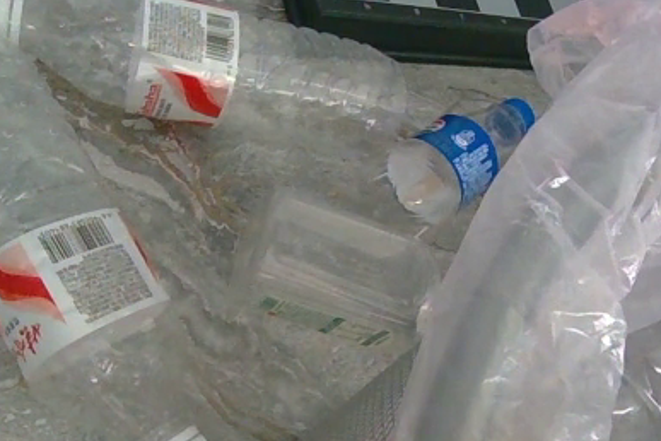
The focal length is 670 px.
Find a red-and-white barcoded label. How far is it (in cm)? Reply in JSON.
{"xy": [67, 294], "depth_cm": 26.9}
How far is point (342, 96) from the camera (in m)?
0.39
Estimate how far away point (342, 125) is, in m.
0.42
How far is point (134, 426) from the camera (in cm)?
32.0
